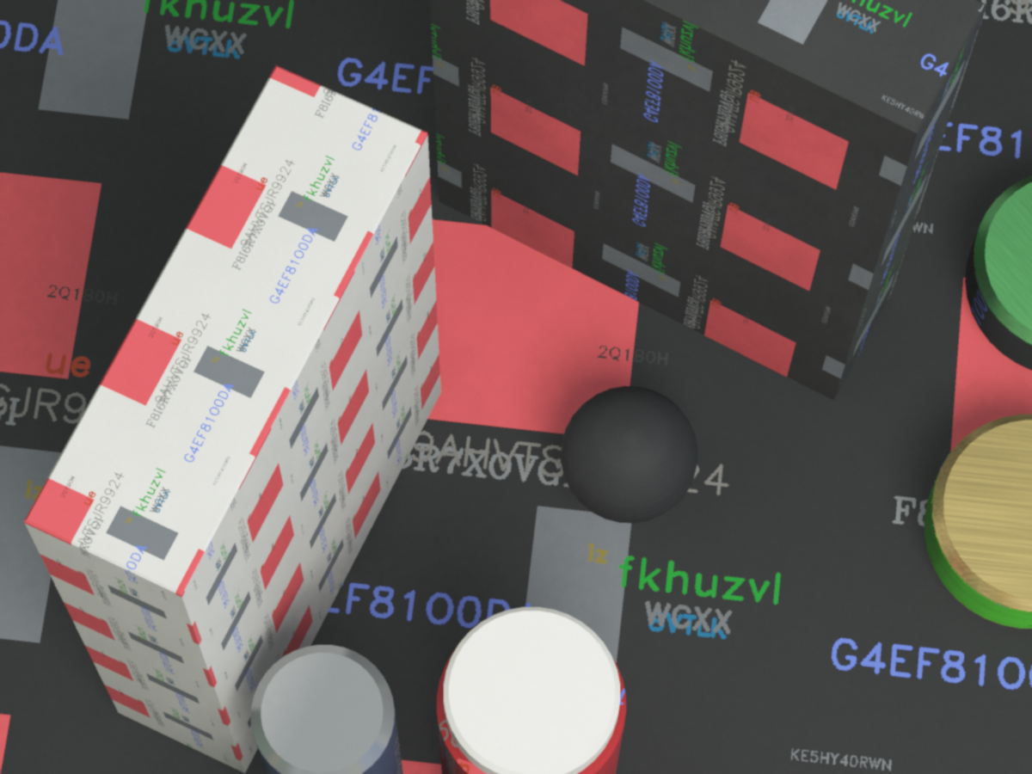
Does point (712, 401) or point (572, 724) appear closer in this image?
point (572, 724)

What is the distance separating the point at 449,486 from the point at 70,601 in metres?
0.245

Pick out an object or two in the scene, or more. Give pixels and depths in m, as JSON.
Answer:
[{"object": "ball", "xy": [629, 454], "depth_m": 1.275}]

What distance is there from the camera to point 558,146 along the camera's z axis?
4.090ft

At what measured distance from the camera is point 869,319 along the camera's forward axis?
1302 millimetres

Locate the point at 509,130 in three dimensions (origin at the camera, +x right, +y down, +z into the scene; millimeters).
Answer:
(-3, -102, 1257)

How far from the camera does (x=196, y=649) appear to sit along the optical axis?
3.606ft

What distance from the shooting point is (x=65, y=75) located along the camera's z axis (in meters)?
1.390

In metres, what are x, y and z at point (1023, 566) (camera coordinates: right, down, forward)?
(0.206, 0.073, 1.282)

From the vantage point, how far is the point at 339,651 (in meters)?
1.169

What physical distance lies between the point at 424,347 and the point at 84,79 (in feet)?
0.771

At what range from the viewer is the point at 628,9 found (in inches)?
43.44

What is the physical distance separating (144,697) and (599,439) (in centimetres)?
21.0

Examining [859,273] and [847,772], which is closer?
[859,273]

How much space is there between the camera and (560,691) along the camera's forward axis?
1152 millimetres

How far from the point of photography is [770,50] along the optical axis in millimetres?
1084

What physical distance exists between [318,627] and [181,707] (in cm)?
10.3
